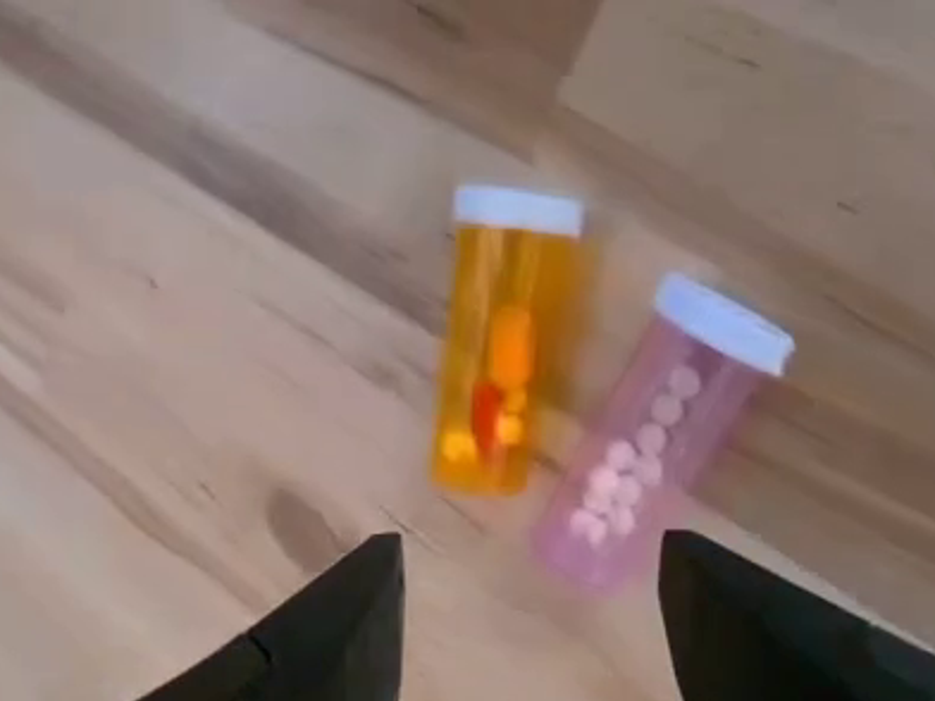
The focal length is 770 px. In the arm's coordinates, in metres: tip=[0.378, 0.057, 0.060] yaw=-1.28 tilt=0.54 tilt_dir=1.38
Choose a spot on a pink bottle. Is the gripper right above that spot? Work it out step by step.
Pink bottle: pixel (657, 430)
Going straight down, the gripper lands at: (660, 485)
Gap right in the image: about -0.001 m
Gap up in the image: about 0.012 m
Image right, in the arm's axes = (cos(yaw), sin(yaw)) = (cos(-1.28), sin(-1.28)) = (0.287, -0.958)
Image up, in the arm's axes = (-sin(yaw), cos(yaw)) = (0.958, 0.287)
Move = gap right * image right + gap up * image up = -0.001 * (0.287, -0.958) + 0.012 * (0.958, 0.287) = (0.011, 0.004) m
New position = tip + move = (0.378, 0.057) + (0.011, 0.004) = (0.389, 0.061) m
Length of the move = sqrt(0.011^2 + 0.004^2) = 0.012 m
Lined up (within 0.02 m)? 0.012 < 0.02, so yes
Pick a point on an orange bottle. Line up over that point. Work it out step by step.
Orange bottle: pixel (506, 339)
Going straight down, the gripper lands at: (660, 485)
Gap right in the image: about -0.033 m
Gap up in the image: about 0.031 m
Image right, in the arm's axes = (cos(yaw), sin(yaw)) = (cos(-1.28), sin(-1.28)) = (0.287, -0.958)
Image up, in the arm's axes = (-sin(yaw), cos(yaw)) = (0.958, 0.287)
Move = gap right * image right + gap up * image up = -0.033 * (0.287, -0.958) + 0.031 * (0.958, 0.287) = (0.020, 0.041) m
New position = tip + move = (0.378, 0.057) + (0.020, 0.041) = (0.398, 0.098) m
Length of the move = sqrt(0.020^2 + 0.041^2) = 0.046 m
Lined up already (within 0.02 m)? 0.046 >= 0.02, so no
